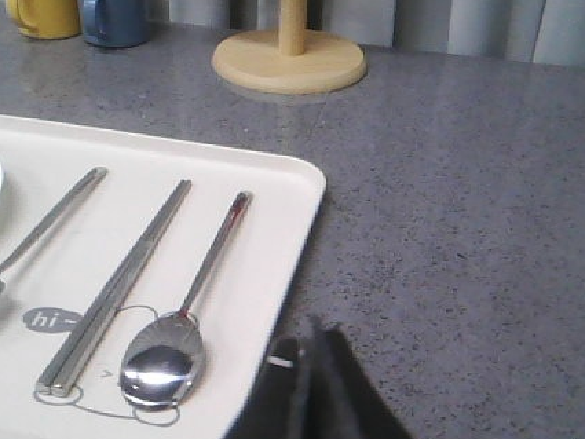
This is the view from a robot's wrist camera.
**Estimate the camera's range to the spot at (x=205, y=263).
A) 575 millimeters B) 379 millimeters**
B

**What depth would a depth sensor at the camera report for the spot at (x=25, y=438)?
A) 91 millimeters B) 162 millimeters C) 290 millimeters D) 520 millimeters**
C

**From this vantage point, how far off is the spot at (x=0, y=80)?
A) 1266 millimeters B) 280 millimeters C) 2693 millimeters D) 595 millimeters**
D

